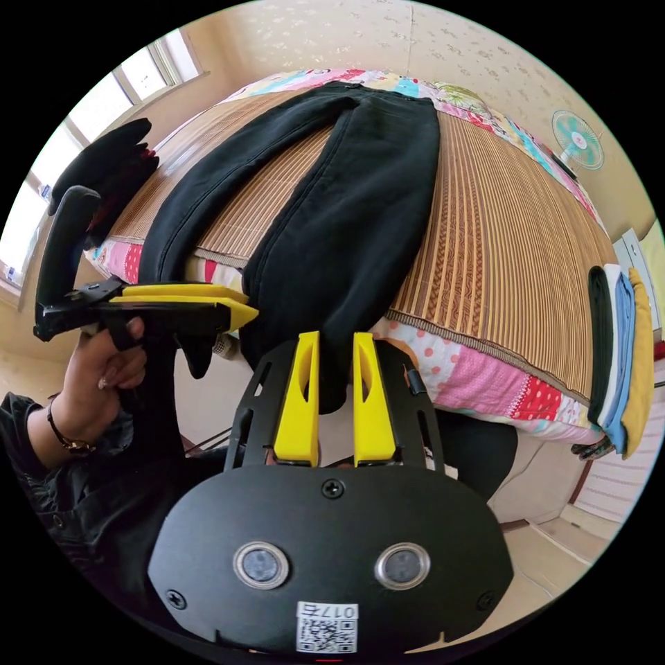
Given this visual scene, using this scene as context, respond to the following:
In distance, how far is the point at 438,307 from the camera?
183mm

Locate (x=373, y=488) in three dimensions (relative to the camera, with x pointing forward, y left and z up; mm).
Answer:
(44, -11, -41)

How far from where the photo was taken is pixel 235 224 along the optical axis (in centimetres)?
20.6

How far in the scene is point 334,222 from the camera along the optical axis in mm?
167

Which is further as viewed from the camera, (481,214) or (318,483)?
(481,214)

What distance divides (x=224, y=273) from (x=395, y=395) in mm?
222

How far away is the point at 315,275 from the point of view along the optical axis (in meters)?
0.17

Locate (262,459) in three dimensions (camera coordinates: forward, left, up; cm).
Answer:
(5.5, 2.4, -4.0)

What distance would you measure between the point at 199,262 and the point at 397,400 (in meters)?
0.27

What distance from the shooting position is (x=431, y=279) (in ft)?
0.62

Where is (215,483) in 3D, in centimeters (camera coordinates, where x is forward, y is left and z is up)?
(4.2, 3.5, -4.3)

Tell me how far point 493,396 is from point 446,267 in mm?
160

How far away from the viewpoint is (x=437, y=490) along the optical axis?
41 millimetres

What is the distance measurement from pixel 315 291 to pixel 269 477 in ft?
0.47

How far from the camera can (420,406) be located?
0.07m

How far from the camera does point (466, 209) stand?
0.687ft

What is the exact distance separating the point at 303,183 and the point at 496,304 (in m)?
0.27

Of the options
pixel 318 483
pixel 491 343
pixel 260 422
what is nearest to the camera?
pixel 318 483

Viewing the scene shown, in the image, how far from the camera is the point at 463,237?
0.20 metres

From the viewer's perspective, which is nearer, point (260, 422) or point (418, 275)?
point (260, 422)

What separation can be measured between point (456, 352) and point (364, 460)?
0.17 meters

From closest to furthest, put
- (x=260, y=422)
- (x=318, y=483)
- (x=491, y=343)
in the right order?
(x=318, y=483), (x=260, y=422), (x=491, y=343)
